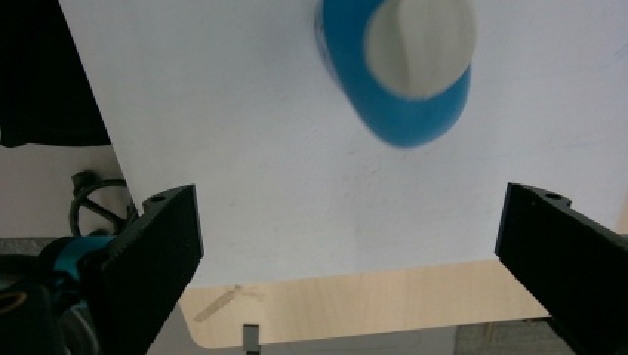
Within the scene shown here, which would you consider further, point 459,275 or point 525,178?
point 459,275

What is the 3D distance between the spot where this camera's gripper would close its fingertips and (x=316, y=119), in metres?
0.192

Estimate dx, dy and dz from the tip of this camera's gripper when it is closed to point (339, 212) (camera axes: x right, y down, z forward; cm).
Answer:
(1.8, 3.0, 21.9)

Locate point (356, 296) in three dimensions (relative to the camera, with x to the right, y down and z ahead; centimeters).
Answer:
(5.3, 14.9, 40.0)

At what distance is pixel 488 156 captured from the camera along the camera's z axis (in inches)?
12.23

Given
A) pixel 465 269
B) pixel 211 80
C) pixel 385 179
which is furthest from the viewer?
pixel 465 269

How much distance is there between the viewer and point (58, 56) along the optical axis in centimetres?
32.7

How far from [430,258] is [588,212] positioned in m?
0.169

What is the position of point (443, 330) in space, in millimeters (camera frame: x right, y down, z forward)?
(546, 647, 1343)

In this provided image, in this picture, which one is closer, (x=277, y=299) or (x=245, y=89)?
(x=245, y=89)

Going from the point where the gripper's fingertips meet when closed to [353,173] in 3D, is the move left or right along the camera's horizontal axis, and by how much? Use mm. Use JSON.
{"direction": "right", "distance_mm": 30}

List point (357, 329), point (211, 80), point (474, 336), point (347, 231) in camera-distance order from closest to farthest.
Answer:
point (211, 80) < point (347, 231) < point (357, 329) < point (474, 336)

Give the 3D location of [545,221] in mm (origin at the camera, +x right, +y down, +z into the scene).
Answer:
(59, 11, 81)

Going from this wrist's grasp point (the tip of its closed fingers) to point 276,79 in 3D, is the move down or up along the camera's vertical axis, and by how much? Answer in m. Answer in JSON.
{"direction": "up", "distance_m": 0.092}

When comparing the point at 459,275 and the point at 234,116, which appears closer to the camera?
the point at 234,116

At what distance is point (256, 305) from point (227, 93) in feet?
0.864

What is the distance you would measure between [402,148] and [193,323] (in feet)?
1.114

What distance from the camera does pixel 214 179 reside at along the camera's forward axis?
1.037 ft

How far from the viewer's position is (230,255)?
1.148ft

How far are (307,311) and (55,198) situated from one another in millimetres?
1033

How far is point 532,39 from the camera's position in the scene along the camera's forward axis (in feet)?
0.889

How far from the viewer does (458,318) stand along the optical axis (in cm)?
41.5

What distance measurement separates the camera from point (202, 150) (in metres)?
0.304

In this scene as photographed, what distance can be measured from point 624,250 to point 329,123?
24.7 cm

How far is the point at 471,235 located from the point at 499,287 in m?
0.105

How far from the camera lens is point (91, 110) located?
14.77 inches

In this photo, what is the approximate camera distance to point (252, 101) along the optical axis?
288 millimetres
